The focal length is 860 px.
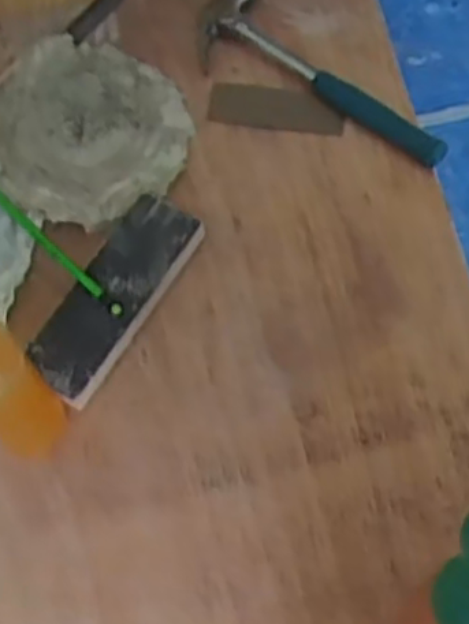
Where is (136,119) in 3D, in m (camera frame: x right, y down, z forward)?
(-0.083, -0.162, 0.759)

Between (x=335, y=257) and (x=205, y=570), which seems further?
(x=335, y=257)

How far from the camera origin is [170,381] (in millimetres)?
655

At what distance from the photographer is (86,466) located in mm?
632

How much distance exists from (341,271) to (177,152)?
0.573 feet

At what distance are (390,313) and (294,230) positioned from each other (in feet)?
0.34

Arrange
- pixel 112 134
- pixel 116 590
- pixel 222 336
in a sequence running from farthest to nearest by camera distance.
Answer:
pixel 112 134 > pixel 222 336 > pixel 116 590

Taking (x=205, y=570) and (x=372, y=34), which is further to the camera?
(x=372, y=34)

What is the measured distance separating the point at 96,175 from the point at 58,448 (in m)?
0.23

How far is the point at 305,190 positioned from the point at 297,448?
22.9cm

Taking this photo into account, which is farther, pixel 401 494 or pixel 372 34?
pixel 372 34

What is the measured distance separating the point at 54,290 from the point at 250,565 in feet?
0.89

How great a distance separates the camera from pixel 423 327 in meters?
0.67

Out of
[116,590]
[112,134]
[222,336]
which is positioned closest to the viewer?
[116,590]

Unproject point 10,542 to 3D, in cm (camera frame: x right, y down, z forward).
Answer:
(-15.7, 16.3, 59.8)

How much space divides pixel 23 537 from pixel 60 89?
0.38 m

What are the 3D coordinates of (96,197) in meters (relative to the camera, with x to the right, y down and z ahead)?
(-0.111, -0.091, 0.718)

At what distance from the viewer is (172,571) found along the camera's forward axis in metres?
0.59

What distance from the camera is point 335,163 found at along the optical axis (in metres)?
0.74

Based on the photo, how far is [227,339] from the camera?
651 mm

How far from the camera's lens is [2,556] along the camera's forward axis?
593mm

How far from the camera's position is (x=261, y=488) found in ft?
2.03

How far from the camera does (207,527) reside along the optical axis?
60.9 cm
